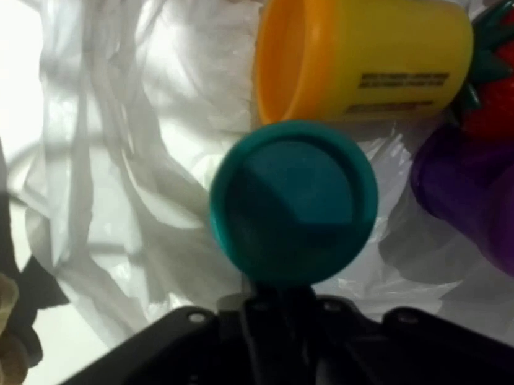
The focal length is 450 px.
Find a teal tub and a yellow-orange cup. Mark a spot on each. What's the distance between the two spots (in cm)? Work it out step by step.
Teal tub: pixel (293, 204), depth ~ 13.3 cm
Yellow-orange cup: pixel (386, 67), depth ~ 13.3 cm
Gap across the image ~ 4.9 cm
Depth gap = 13.3 - 13.3 = 0.0 cm
Distance = sqrt(gap across the image**2 + depth gap**2) = sqrt(4.9**2 + 0.0**2) = 4.9 cm
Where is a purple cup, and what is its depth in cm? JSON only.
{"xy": [509, 204], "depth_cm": 14.0}
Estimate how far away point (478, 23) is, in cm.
14.5
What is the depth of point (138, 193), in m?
0.152
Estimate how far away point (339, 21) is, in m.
0.128
